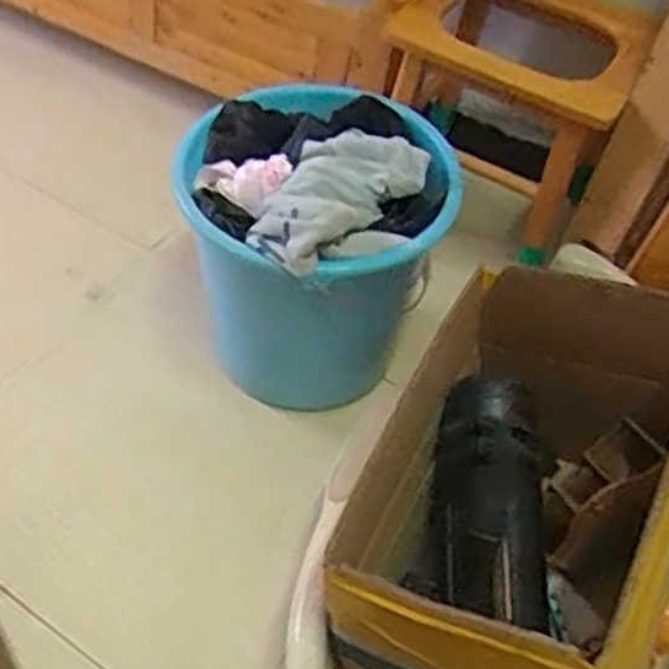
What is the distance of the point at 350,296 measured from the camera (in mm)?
1085

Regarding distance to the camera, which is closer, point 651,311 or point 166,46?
point 651,311

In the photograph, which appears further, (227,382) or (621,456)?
(227,382)

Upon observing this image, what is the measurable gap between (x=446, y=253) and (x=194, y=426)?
524mm

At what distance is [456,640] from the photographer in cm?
80.3

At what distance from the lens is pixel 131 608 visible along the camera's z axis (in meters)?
1.159

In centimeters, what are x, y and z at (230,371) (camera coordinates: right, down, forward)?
(-16.1, 5.7, 138.3)

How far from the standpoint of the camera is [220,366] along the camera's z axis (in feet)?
4.565

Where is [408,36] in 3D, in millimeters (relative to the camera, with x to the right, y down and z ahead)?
(112, -459, 1393)

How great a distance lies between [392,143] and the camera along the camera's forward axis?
1.221m

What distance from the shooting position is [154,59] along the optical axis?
5.703ft

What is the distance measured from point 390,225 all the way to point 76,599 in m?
0.640

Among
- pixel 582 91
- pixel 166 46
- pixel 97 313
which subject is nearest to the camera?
pixel 582 91

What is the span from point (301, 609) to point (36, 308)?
785 millimetres

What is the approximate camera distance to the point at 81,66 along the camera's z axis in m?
1.892

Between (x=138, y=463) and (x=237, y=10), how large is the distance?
818 millimetres

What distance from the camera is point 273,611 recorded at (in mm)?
1148

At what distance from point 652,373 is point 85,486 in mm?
780

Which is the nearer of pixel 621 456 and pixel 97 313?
pixel 621 456

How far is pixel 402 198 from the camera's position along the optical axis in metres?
1.186

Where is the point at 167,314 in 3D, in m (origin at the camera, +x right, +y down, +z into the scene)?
(-0.273, -0.032, 1.454)

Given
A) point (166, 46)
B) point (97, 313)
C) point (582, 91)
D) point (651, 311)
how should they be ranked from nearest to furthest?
point (651, 311), point (582, 91), point (97, 313), point (166, 46)

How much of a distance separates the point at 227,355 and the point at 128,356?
0.556ft
